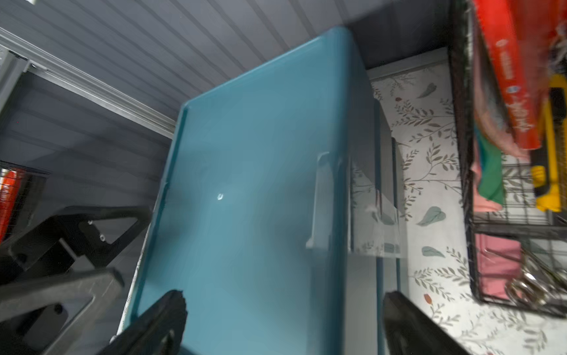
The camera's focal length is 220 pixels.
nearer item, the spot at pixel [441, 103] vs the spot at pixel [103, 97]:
The spot at pixel [441, 103]
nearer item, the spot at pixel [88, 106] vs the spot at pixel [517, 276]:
The spot at pixel [517, 276]
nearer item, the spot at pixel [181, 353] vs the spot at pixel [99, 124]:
The spot at pixel [181, 353]
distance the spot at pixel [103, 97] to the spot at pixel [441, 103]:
76.6 centimetres
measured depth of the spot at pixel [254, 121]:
17.3 centimetres
